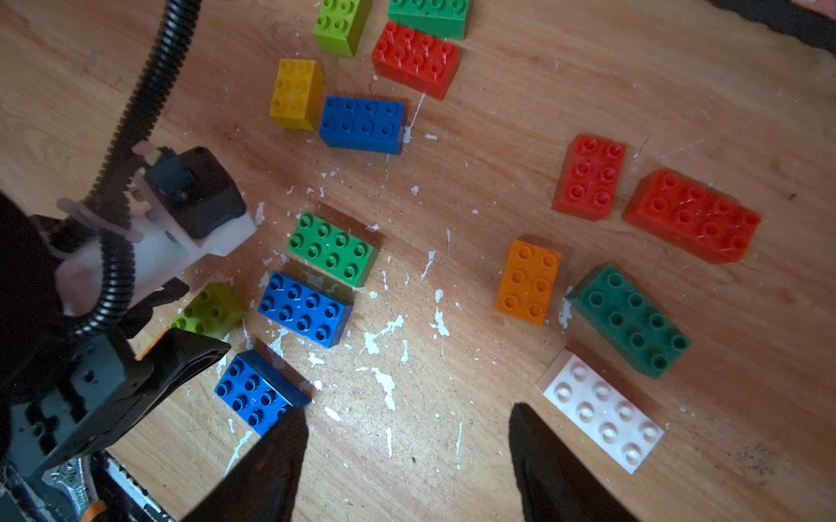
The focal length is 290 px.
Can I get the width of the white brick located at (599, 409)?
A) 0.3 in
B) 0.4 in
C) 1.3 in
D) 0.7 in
C

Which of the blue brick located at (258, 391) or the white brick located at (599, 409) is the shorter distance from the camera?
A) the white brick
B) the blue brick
A

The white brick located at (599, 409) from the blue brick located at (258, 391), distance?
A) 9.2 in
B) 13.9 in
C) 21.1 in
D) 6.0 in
A

